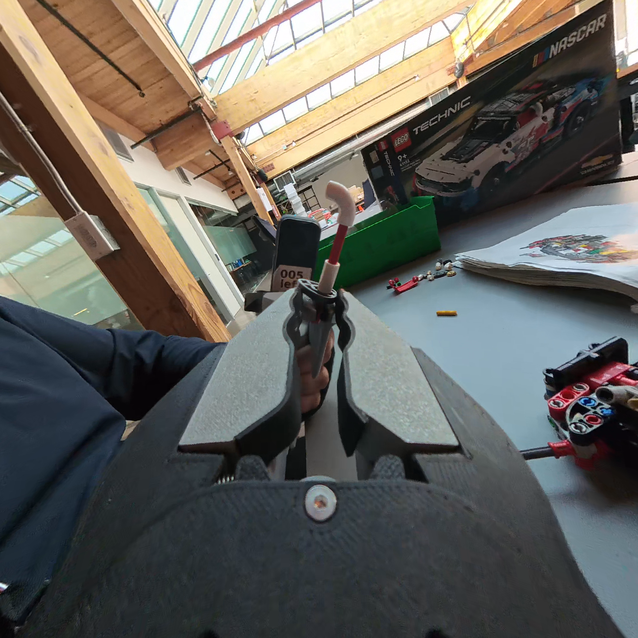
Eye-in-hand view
### Where along the depth axis is point x=602, y=338, counting from the camera (meters)? Round it. Digits only.
0.2

### What's the camera depth reading for point x=318, y=40 (meters)? Round it. Digits only.
4.2

### Is point x=257, y=60 less than 8m out from the lens? True or false?
True.

